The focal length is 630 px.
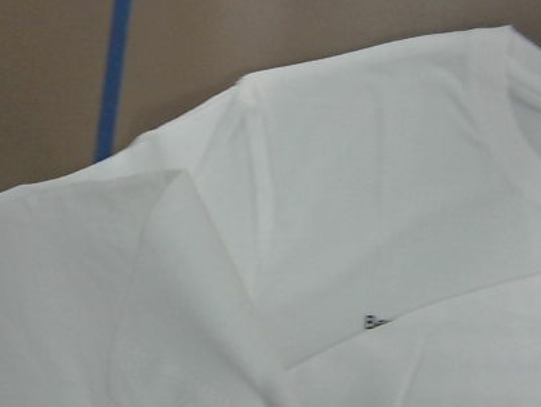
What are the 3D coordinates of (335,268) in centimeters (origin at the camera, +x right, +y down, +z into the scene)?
(4.1, 4.1, 39.4)

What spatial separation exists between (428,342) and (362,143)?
133 mm

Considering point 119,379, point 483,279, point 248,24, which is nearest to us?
point 119,379

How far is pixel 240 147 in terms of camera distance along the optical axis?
1.259ft

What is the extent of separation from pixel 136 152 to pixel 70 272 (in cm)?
7.9

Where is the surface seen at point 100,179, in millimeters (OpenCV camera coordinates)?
(-100, -14, 367)

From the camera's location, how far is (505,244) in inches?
16.39

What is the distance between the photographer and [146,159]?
37.3 centimetres

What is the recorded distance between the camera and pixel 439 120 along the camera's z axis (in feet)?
1.341

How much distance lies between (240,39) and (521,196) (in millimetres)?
212

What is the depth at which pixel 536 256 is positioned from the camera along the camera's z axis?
1.379ft

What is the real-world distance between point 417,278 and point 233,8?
0.678 ft

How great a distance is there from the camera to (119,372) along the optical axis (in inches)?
14.06

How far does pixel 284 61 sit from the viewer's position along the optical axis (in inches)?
15.39

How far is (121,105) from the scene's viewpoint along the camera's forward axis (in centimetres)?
37.2

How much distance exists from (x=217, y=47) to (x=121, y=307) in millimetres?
165

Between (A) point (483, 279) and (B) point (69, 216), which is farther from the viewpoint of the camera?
(A) point (483, 279)

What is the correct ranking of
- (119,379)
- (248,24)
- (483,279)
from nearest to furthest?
(119,379), (248,24), (483,279)

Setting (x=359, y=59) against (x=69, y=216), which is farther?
(x=359, y=59)

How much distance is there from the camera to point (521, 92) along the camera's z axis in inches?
16.54

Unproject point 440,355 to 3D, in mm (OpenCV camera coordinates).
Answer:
(108, 96, 405)

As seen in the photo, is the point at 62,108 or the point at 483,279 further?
the point at 483,279

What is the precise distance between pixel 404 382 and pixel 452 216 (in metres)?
0.110
